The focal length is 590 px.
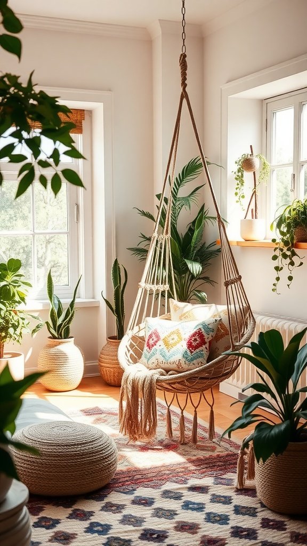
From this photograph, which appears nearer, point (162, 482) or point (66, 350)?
point (162, 482)

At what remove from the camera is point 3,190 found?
4723 millimetres

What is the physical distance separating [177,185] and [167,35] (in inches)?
47.1

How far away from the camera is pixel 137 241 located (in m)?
4.88

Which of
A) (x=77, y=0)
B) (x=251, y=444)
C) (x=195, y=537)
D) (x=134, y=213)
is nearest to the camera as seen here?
(x=195, y=537)

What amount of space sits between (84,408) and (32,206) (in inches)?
68.5

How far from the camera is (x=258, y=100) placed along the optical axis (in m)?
4.39

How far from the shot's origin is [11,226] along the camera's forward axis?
15.7 feet

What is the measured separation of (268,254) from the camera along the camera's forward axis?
13.3 ft

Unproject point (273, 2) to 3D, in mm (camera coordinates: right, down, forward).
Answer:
(781, -1754, 3852)

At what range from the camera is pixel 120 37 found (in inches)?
185

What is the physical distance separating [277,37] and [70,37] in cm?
163

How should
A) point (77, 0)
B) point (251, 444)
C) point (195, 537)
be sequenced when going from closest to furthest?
point (195, 537), point (251, 444), point (77, 0)

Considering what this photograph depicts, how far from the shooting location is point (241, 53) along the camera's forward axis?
423cm

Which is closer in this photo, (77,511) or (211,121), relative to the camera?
(77,511)

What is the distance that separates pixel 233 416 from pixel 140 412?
0.88m

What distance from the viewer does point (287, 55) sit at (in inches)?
147

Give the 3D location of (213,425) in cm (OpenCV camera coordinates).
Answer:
(33, 84, 329)

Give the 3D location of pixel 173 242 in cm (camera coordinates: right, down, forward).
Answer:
(15, -22, 437)

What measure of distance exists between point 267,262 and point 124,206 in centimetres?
137

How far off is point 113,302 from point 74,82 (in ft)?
5.75

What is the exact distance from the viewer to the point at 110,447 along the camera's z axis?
2740 mm

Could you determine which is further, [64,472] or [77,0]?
[77,0]
